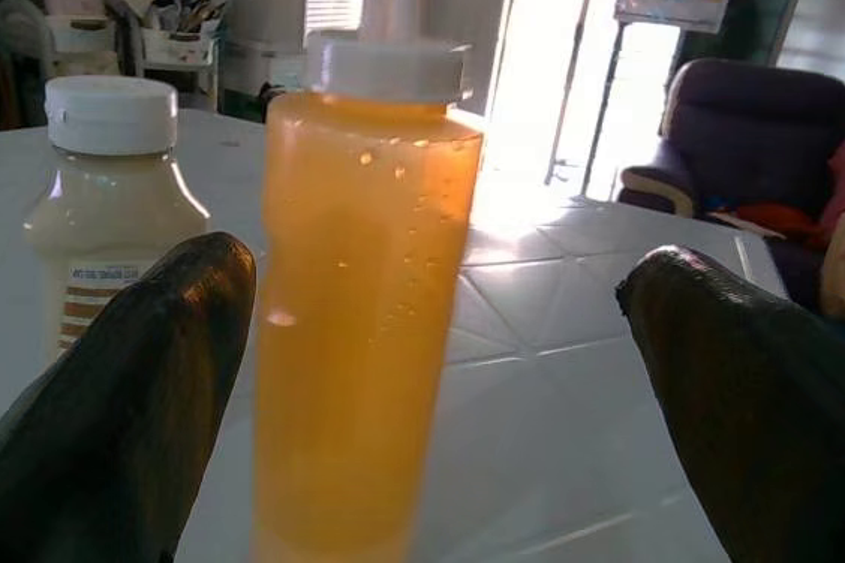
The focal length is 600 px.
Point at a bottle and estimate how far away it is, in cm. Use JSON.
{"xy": [370, 153], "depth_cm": 13.6}
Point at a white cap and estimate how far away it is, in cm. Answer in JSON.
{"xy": [98, 114], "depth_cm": 18.1}
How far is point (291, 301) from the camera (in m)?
0.151
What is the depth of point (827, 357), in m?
0.065
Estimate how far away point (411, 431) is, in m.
0.166
